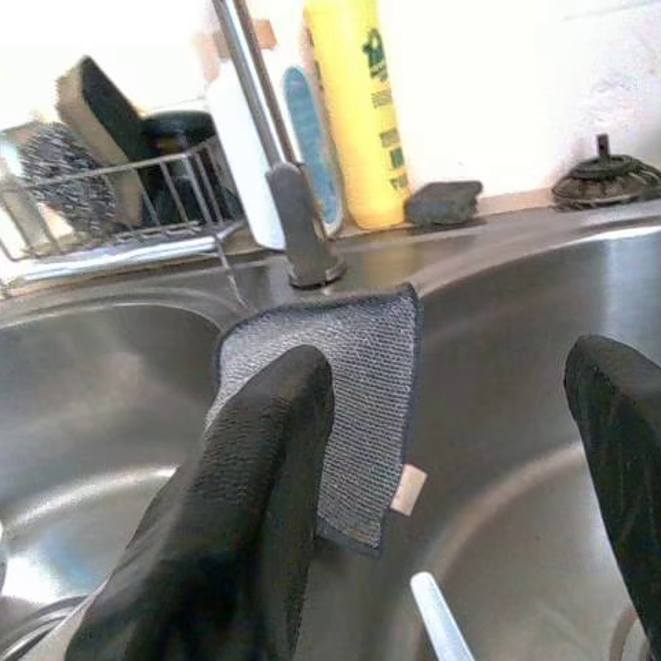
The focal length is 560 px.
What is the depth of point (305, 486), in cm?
7.6
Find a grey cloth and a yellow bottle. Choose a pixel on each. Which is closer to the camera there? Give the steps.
Grey cloth: at (366, 333), depth ≈ 29.1 cm
Yellow bottle: at (349, 47), depth ≈ 36.4 cm
Compare the depths: 29.1 < 36.4
Closer: grey cloth
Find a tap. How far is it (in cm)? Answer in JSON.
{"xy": [314, 265], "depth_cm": 32.1}
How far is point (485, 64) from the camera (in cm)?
40.1
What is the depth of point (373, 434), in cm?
27.6
